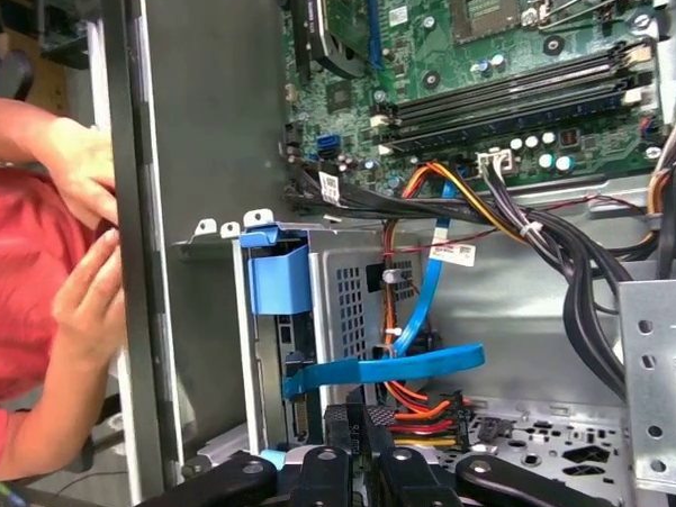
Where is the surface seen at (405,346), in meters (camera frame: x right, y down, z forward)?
(0.039, 0.054, 0.258)

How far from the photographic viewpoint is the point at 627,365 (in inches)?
5.18

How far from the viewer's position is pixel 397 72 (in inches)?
12.44

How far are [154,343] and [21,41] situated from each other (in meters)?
1.61

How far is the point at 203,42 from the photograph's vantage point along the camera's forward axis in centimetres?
27.2

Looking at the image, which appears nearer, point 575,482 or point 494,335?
point 575,482

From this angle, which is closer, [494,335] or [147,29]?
[147,29]

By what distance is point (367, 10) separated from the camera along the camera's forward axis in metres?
0.31

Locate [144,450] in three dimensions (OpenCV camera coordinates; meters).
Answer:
(-0.100, 0.102, 0.227)

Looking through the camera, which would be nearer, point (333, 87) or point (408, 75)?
point (408, 75)

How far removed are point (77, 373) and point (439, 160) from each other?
0.48 metres

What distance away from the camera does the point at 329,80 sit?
346mm

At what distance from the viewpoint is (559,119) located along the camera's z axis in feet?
0.85

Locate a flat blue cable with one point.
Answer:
(387, 367)

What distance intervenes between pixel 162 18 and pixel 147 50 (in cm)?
2.6

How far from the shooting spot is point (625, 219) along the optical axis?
262 mm

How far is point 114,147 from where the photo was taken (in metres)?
0.23

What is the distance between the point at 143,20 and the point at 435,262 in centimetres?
20.3
